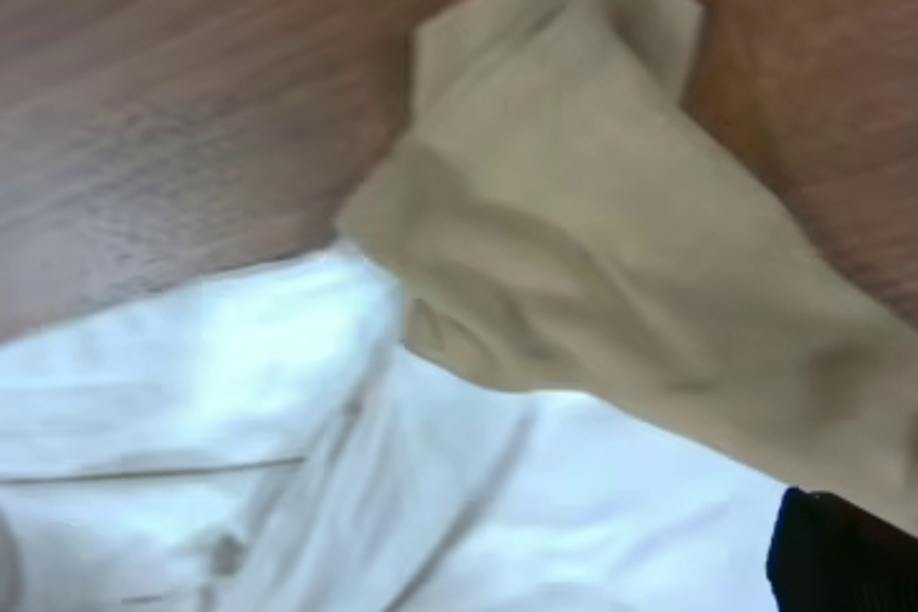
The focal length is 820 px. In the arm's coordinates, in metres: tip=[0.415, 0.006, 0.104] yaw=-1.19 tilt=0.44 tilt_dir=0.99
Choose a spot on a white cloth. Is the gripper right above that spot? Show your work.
White cloth: at (284, 509)
Going straight down, the gripper lands at: (518, 336)
Offset right in the image ≈ -0.063 m
Offset up in the image ≈ -0.051 m
Image right, in the arm's axes = (cos(yaw), sin(yaw)) = (cos(-1.19), sin(-1.19)) = (0.372, -0.928)
Image up, in the arm's axes = (-sin(yaw), cos(yaw)) = (0.928, 0.372)
Move = offset right × image right + offset up × image up = -0.063 × (0.372, -0.928) + (-0.051) × (0.928, 0.372) = (-0.071, 0.039) m
New position = tip + move = (0.415, 0.006) + (-0.071, 0.039) = (0.344, 0.045) m
Distance to move = √((-0.071)² + 0.039²) = 0.081 m
Lined up (within 0.02 m)? 0.081 ≥ 0.02, so no
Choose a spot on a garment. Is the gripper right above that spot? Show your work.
Garment: at (610, 274)
Going straight down, the gripper lands at: (518, 336)
Offset right in the image ≈ 0.022 m
Offset up in the image ≈ 0.016 m
Image right, in the arm's axes = (cos(yaw), sin(yaw)) = (cos(-1.19), sin(-1.19)) = (0.372, -0.928)
Image up, in the arm's axes = (-sin(yaw), cos(yaw)) = (0.928, 0.372)
Move = offset right × image right + offset up × image up = 0.022 × (0.372, -0.928) + 0.016 × (0.928, 0.372) = (0.023, -0.014) m
New position = tip + move = (0.415, 0.006) + (0.023, -0.014) = (0.438, -0.008) m
Distance to move = √(0.023² + (-0.014)²) = 0.027 m
Lined up (within 0.02 m)? 0.027 ≥ 0.02, so no
